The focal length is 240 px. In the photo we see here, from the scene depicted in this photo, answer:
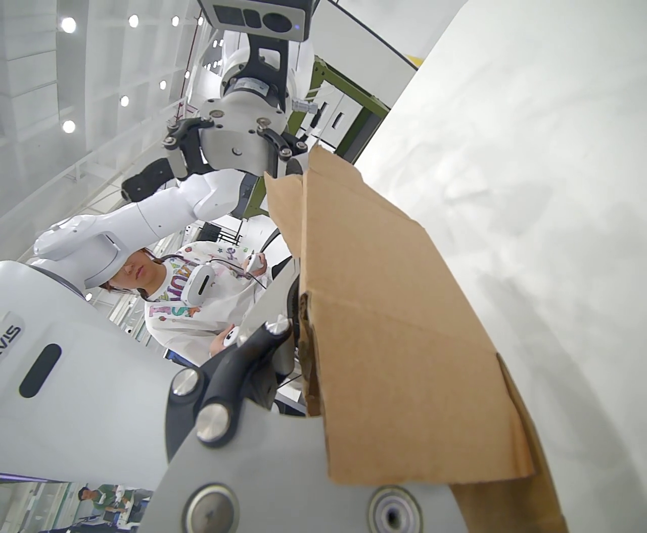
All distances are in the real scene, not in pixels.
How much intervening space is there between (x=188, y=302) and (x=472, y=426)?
0.893 metres

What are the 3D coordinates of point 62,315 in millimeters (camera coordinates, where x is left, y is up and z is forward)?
(363, -88, 323)

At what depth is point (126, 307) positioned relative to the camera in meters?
4.691

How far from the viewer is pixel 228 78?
225mm

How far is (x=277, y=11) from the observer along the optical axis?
0.430 feet

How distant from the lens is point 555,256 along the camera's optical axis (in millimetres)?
180

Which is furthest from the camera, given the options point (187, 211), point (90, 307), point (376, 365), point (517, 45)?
point (187, 211)

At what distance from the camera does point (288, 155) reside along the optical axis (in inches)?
7.01

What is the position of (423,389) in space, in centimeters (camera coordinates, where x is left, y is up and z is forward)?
(-3.1, -3.8, 6.6)

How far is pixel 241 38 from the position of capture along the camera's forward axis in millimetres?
243

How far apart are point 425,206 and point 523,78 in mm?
178

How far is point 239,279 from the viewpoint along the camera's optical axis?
940 millimetres

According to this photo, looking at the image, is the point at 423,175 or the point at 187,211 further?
the point at 187,211

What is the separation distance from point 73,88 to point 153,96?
6.619 feet

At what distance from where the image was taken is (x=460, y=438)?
0.062 metres

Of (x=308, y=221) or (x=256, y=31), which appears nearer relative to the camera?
(x=308, y=221)

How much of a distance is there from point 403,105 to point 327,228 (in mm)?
513
